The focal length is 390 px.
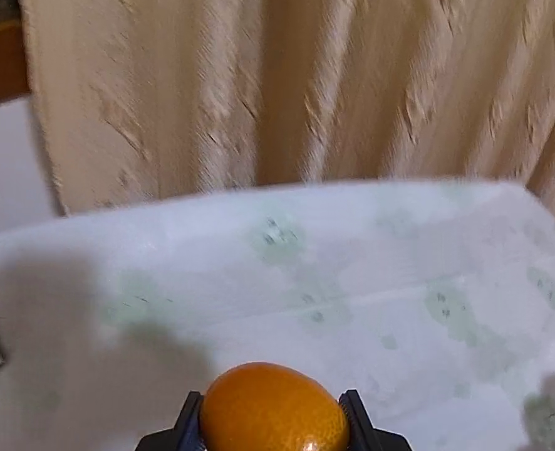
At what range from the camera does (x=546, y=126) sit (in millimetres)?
645

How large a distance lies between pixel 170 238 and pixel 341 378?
0.161m

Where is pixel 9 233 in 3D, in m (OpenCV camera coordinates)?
(-0.207, -0.004, 0.247)

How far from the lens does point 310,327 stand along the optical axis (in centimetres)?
24.4

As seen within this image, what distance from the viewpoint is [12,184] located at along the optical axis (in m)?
0.510

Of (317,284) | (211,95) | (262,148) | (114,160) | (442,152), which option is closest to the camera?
(317,284)

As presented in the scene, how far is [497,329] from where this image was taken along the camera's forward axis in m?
0.259

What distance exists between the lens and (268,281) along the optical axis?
27.1 cm

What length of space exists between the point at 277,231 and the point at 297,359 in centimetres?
11.6

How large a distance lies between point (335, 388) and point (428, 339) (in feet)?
0.269

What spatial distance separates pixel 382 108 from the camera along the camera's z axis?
0.563 m

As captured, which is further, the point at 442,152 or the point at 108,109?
the point at 442,152

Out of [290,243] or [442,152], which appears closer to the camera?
[290,243]

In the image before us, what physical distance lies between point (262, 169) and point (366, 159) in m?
0.170

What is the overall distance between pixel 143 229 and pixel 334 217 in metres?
0.159

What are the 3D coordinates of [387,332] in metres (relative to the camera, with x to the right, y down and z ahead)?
(0.075, 0.071, 0.248)

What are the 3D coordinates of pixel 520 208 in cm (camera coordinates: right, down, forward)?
(30.1, -3.5, 41.4)

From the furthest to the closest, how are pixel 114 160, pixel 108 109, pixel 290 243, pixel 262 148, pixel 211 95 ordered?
pixel 262 148 → pixel 114 160 → pixel 108 109 → pixel 211 95 → pixel 290 243

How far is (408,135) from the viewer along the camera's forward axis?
21.76 inches

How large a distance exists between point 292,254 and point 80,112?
34.6 centimetres

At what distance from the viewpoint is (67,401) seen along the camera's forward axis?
0.182 metres

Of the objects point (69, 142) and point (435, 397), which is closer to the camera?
point (435, 397)

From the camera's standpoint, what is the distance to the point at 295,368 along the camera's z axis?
0.219 meters
